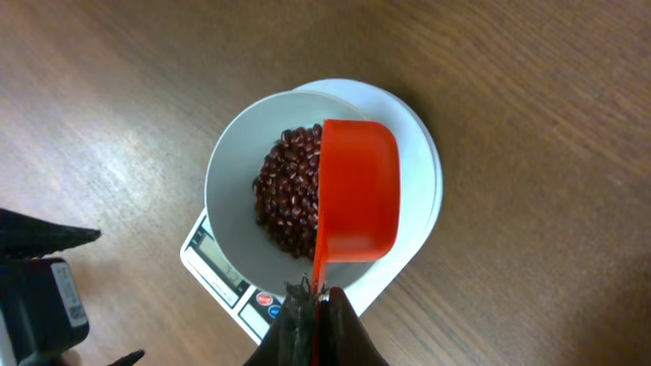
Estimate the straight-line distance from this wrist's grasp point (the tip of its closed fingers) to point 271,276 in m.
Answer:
0.12

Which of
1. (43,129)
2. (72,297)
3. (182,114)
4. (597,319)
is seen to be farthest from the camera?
(43,129)

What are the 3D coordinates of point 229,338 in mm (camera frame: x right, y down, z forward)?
(-86, 143, 302)

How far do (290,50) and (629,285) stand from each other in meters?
0.30

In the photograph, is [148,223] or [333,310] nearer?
[333,310]

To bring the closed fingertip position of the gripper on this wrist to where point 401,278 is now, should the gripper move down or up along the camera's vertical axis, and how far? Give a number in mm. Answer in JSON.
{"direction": "down", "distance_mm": 39}

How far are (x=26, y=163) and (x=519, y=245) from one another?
0.52m

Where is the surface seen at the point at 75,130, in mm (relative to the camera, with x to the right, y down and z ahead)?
(-277, -58, 367)

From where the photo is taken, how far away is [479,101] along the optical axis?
238 millimetres

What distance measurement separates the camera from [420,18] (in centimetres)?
25.2

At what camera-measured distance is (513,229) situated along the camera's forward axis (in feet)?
0.76

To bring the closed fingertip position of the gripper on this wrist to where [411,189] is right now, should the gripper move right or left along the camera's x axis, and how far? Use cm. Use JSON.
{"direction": "right", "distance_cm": 5.8}

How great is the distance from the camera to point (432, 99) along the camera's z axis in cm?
24.8

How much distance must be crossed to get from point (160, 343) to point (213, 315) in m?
0.07

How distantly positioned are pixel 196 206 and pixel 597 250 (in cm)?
31.7

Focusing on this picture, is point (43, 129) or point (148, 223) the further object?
point (43, 129)

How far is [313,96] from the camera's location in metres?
0.19

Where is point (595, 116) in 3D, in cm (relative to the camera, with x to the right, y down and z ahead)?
(18.1, -4.4, 21.7)

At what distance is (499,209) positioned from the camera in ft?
0.77

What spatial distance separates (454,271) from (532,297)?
0.05m

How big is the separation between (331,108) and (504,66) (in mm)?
134

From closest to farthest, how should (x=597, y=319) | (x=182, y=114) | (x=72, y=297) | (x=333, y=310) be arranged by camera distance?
(x=333, y=310), (x=72, y=297), (x=597, y=319), (x=182, y=114)

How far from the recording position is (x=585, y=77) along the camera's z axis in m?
0.22

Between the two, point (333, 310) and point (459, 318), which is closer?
point (333, 310)

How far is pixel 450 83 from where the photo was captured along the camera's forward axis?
245 millimetres

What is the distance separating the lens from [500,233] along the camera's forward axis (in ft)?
0.76

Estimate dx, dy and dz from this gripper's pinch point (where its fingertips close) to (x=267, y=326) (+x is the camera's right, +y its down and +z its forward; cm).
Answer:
(-4.6, 8.4, 17.6)
